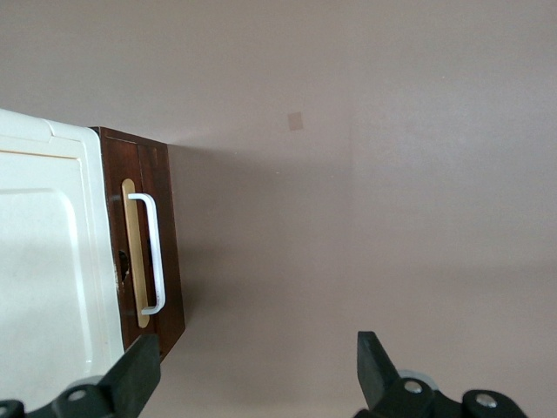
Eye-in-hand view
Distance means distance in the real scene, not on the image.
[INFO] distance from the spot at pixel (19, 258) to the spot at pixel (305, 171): 42 centimeters.
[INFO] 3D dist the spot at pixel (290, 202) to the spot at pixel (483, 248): 35 centimeters.
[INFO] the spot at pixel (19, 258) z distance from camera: 29 centimeters.
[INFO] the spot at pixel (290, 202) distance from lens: 60 centimeters.
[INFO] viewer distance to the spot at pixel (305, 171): 59 centimeters.
